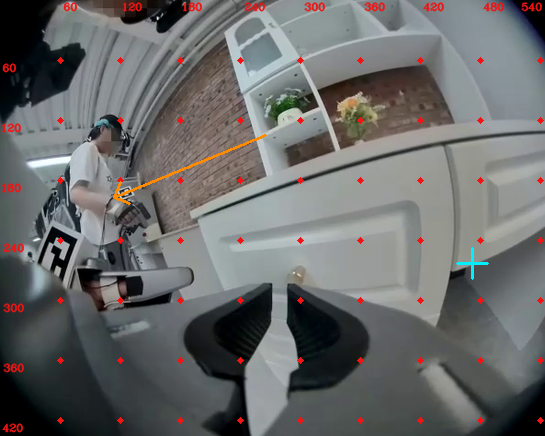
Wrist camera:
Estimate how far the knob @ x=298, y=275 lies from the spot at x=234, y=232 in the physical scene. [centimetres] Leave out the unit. 11.2
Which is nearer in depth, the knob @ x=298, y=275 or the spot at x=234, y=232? knob @ x=298, y=275
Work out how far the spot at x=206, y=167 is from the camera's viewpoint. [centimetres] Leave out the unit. 113.8
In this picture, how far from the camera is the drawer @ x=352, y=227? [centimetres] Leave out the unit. 13.0
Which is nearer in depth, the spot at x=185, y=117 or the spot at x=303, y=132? spot at x=303, y=132
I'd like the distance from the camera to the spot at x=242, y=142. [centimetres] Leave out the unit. 92.3
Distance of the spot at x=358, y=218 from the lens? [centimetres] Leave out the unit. 12.5
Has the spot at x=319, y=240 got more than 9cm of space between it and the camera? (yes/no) Yes
